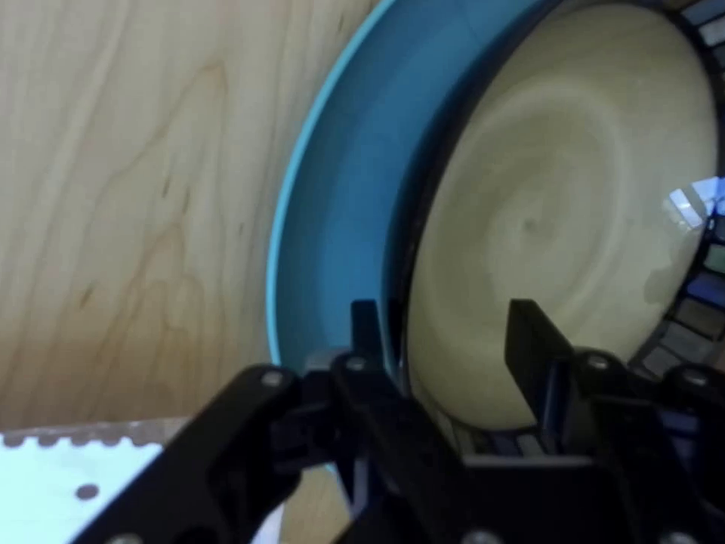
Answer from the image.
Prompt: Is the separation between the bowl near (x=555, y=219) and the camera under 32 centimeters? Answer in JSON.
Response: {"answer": true}

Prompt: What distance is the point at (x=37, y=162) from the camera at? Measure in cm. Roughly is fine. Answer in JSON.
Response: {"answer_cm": 14}

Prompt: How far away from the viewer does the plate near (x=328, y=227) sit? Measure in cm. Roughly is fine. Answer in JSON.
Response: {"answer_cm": 20}

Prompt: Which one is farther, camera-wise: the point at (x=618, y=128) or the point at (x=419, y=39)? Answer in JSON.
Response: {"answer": "point at (x=618, y=128)"}

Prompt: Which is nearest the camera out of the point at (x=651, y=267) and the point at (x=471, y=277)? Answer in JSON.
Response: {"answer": "point at (x=471, y=277)"}

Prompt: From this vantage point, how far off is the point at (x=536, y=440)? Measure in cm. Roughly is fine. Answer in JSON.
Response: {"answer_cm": 25}

